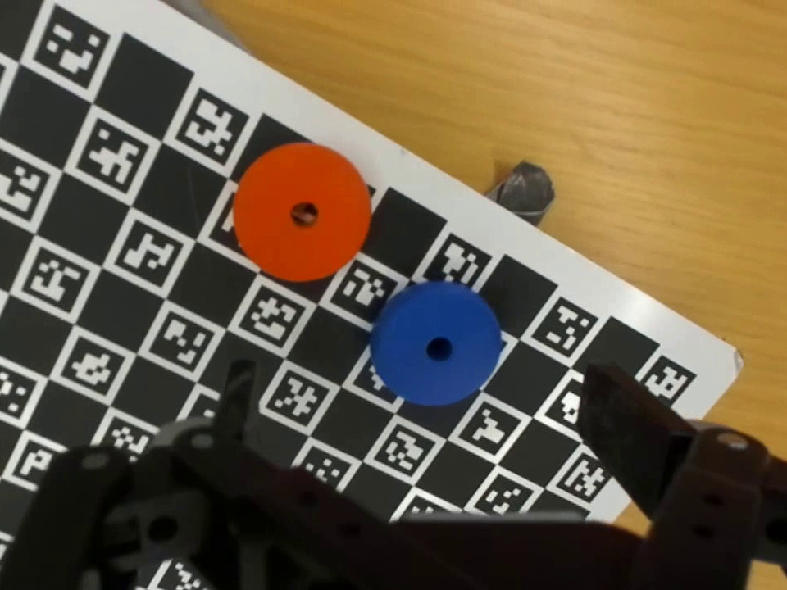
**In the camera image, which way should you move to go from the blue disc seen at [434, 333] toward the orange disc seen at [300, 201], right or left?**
left

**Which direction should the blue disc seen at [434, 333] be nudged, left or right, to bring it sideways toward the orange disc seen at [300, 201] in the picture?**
left

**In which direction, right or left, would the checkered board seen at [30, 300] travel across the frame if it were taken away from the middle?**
left

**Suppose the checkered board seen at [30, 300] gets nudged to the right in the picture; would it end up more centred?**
yes

